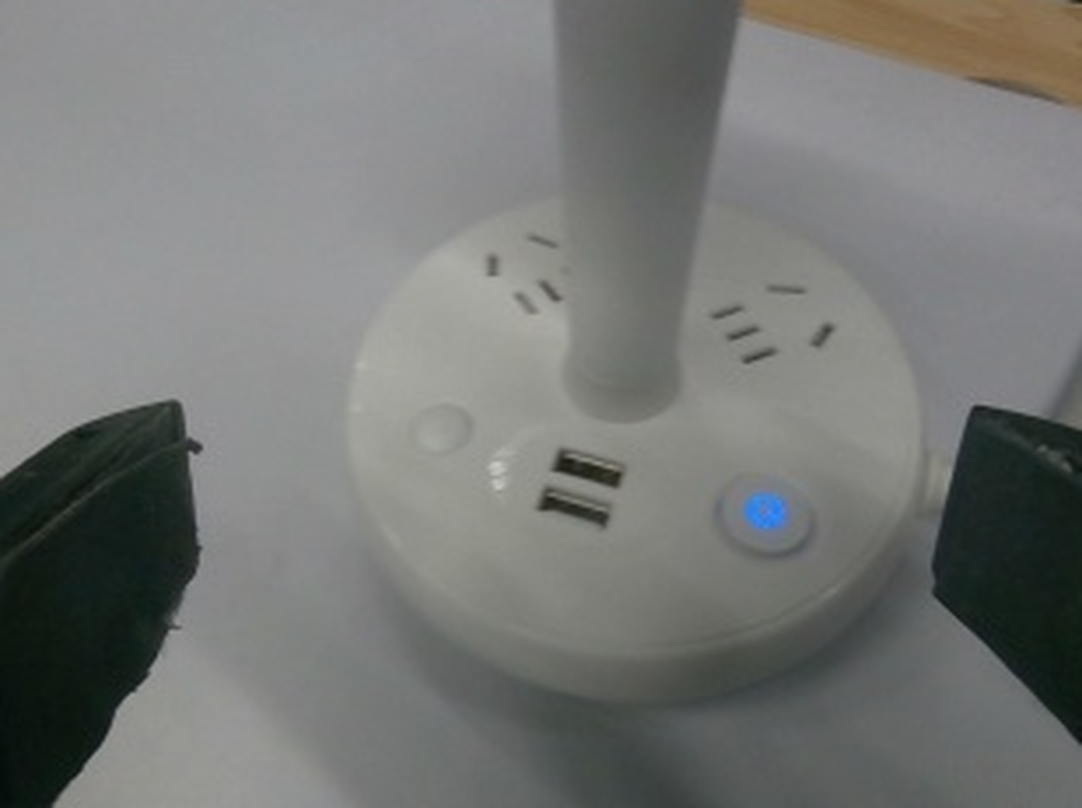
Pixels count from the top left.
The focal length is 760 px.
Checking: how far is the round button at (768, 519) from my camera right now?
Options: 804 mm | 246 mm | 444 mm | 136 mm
136 mm
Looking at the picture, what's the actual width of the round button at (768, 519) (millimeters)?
16 mm
